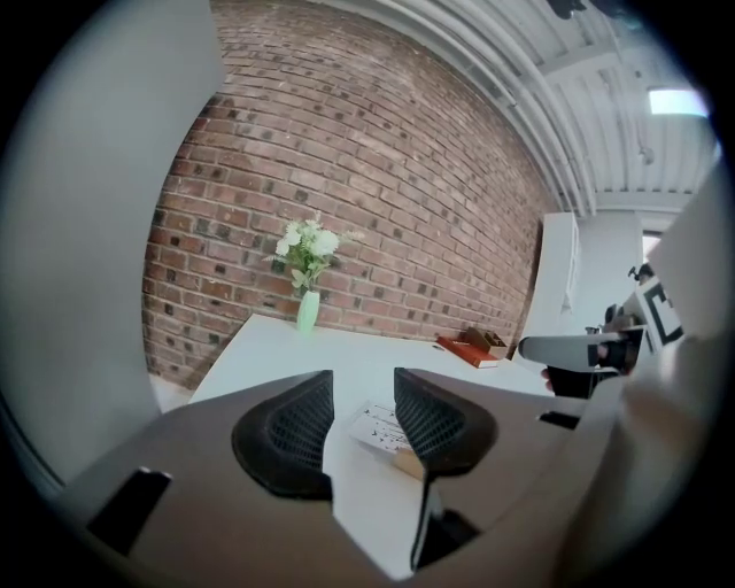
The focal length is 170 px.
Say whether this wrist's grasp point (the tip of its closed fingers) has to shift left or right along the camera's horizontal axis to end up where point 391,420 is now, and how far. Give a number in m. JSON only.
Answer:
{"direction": "right", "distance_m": 0.033}

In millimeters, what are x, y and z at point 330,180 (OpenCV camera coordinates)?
(-112, -357, 510)

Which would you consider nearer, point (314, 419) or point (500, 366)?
point (314, 419)

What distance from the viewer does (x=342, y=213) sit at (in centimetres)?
54.4

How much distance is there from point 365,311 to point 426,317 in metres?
0.295

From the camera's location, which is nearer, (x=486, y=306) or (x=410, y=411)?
(x=410, y=411)

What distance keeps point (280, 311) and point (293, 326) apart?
71 mm

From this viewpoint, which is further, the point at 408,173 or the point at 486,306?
the point at 486,306

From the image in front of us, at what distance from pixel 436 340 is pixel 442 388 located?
816 mm

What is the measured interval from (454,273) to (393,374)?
57.7 cm

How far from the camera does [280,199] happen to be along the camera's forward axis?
471mm

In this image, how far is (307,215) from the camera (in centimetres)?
50.8

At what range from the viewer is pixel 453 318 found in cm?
80.6

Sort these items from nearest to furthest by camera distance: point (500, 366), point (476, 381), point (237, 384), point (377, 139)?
point (237, 384)
point (476, 381)
point (377, 139)
point (500, 366)

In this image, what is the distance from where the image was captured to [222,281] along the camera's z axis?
0.451 m

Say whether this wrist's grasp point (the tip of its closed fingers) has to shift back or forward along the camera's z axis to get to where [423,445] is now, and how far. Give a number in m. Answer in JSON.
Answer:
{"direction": "back", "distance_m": 0.045}

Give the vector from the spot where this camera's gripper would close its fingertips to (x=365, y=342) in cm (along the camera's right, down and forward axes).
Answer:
(-0.4, 12.4, 44.9)

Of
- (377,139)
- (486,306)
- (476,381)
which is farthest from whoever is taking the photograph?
(486,306)

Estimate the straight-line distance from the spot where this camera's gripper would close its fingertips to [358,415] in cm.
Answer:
19.4

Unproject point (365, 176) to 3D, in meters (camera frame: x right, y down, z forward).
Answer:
(0.005, -0.397, 0.545)

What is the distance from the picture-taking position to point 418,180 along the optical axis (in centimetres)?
61.7

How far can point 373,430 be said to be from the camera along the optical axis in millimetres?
210

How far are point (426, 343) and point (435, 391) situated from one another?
0.732 metres

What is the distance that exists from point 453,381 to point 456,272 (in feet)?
2.638

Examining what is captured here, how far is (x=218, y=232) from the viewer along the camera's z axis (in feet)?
1.386

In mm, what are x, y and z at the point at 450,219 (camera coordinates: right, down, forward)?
(387, -313, 702)

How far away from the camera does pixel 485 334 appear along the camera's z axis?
79.1 cm
